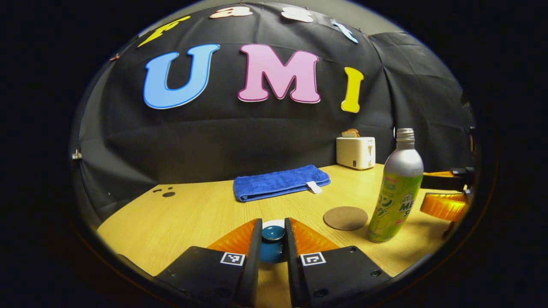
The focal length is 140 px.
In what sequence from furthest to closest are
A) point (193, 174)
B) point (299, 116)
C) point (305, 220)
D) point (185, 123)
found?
point (299, 116)
point (193, 174)
point (185, 123)
point (305, 220)

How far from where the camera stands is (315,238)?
0.087 metres

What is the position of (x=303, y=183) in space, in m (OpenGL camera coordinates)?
(0.092, -0.101, -0.426)

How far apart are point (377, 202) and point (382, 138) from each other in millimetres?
825

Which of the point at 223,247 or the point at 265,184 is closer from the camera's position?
the point at 223,247

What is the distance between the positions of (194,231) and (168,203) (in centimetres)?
20.1

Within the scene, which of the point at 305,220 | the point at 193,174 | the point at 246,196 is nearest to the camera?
the point at 305,220

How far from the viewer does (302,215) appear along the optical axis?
267 mm

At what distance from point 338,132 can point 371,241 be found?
0.603 metres

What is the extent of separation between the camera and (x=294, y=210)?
0.297 metres

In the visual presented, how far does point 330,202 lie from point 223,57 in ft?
2.209

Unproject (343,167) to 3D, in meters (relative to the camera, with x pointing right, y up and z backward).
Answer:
(0.348, -0.068, -0.634)

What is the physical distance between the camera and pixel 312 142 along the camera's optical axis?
610mm

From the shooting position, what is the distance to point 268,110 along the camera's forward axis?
509 mm

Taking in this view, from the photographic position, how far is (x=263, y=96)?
482mm

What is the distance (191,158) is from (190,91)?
0.284 m

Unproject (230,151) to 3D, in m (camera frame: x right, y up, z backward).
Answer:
(-0.168, 0.020, -0.506)

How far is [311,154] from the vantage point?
24.65 inches

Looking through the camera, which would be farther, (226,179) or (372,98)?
(372,98)

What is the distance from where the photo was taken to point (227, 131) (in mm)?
481

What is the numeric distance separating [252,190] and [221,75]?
478mm

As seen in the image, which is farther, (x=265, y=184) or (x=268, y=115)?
(x=268, y=115)

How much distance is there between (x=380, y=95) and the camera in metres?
0.653
